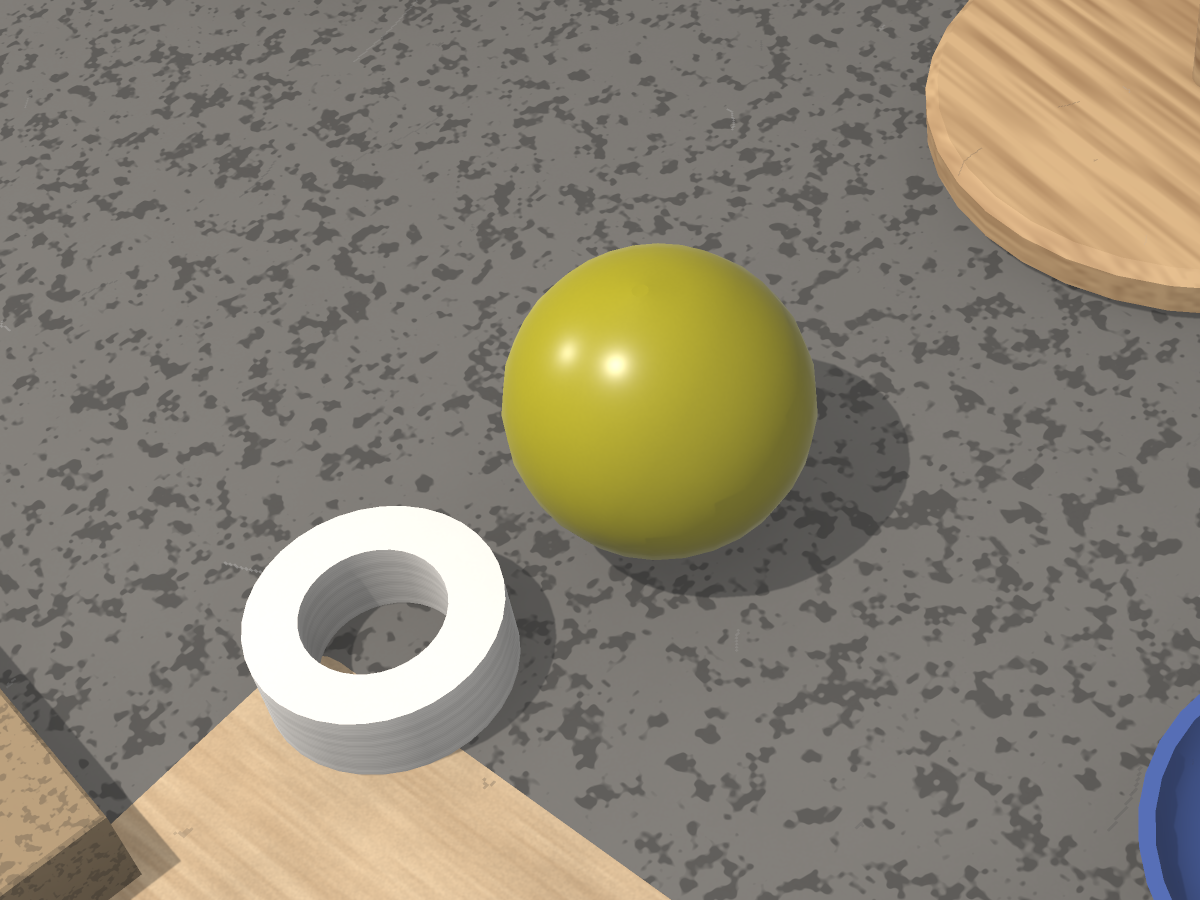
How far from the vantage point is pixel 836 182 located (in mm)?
517

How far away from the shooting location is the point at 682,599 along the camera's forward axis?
439mm

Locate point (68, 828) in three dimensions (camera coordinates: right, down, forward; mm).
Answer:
(-102, 73, 393)

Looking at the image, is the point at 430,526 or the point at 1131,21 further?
the point at 1131,21

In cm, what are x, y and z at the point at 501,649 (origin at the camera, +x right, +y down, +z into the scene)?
(-2.0, 4.1, 41.9)

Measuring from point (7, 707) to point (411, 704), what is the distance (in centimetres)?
8.3

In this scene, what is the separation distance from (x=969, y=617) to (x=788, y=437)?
0.183 ft

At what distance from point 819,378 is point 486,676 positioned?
114 mm

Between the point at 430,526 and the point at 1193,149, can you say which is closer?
the point at 430,526

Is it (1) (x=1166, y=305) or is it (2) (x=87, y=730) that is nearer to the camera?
(2) (x=87, y=730)

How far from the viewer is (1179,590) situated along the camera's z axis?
0.423m

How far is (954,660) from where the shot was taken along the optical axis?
0.419m

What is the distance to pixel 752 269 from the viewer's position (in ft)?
1.644

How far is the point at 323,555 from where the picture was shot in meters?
0.435

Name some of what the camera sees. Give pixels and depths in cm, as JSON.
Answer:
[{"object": "ball", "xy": [659, 401], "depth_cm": 39.8}]

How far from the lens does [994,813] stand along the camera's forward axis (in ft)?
1.295

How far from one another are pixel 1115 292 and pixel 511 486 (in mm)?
147

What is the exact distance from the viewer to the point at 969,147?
1.636ft
